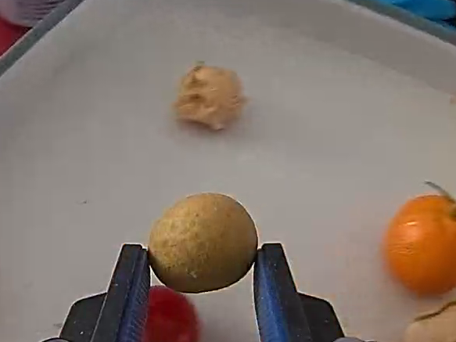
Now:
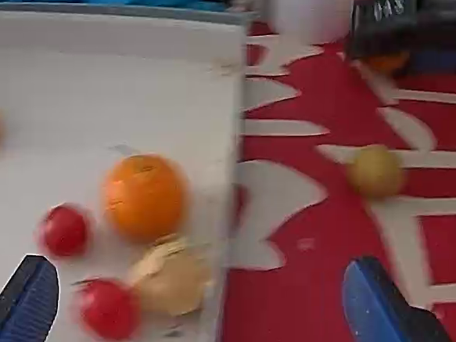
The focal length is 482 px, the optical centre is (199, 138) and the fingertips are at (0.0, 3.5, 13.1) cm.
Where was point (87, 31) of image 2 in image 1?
[344, 20]
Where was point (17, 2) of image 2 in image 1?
out of view
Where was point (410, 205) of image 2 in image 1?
out of view
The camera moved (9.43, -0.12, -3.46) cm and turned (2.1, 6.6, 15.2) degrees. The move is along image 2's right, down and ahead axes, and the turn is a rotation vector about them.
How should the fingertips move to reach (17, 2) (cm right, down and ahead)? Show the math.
In image 1: out of view, so can't triangulate
Depth ≈ 27.7 cm
Right of the camera ≈ -11.4 cm
Down from the camera ≈ -8.5 cm
From the fingertips = (right, down, depth) - fingertips = (-11.4, -8.5, 27.7) - (0.0, 3.5, 13.1) = (-11.4, -12.0, 14.6) cm
Would the fingertips close on that exact spot? no
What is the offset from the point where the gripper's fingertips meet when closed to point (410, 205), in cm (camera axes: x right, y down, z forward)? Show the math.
In image 1: out of view, so can't triangulate
Depth ≈ 21.3 cm
Right of the camera ≈ 10.1 cm
Down from the camera ≈ 3.2 cm
From the fingertips = (right, down, depth) - fingertips = (10.1, 3.2, 21.3) - (0.0, 3.5, 13.1) = (10.1, -0.3, 8.2) cm
Would the fingertips close on that exact spot? no
